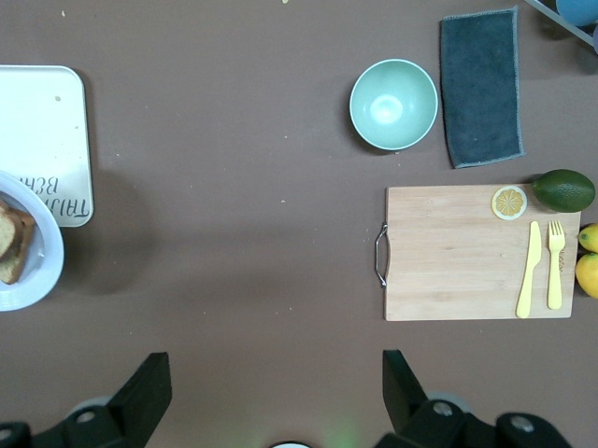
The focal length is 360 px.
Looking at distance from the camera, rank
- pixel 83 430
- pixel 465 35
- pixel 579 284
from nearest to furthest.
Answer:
1. pixel 83 430
2. pixel 465 35
3. pixel 579 284

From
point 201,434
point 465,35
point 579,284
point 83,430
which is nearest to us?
point 83,430

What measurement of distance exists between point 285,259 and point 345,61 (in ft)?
1.13

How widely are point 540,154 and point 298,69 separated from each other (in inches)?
16.86

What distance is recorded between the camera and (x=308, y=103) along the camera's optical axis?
1.944ft

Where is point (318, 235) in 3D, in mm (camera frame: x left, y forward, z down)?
(-30, 627, 18)

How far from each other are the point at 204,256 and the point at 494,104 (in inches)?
21.71

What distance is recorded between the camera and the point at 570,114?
59.1cm

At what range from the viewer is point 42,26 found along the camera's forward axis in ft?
1.90

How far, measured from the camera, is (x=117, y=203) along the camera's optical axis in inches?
24.49

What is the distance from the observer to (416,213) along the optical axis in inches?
24.15

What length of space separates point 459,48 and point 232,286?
0.55 metres

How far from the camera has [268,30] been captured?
57.5cm

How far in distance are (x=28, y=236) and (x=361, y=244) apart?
503 mm

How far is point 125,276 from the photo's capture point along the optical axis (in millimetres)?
642

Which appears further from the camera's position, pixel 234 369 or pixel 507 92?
pixel 234 369

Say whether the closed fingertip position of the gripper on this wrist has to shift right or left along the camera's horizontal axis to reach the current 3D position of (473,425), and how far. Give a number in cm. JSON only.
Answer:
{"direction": "right", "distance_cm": 6.0}

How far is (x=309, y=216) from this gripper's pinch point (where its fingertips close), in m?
0.47

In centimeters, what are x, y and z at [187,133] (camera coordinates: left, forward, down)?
(19.0, 60.2, -15.5)

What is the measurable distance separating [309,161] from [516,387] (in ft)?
1.85

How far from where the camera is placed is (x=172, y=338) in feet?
2.16

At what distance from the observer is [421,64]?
582 millimetres

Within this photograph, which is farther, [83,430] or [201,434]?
[201,434]

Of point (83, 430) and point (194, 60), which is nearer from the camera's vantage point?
point (83, 430)

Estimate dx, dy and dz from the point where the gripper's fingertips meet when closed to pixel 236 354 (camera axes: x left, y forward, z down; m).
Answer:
(0.107, 0.499, 0.177)

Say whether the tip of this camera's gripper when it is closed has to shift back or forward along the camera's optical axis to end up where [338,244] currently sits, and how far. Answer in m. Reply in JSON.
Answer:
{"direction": "forward", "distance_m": 0.465}

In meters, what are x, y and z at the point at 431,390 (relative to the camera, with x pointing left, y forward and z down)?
(-0.243, 0.669, 0.308)
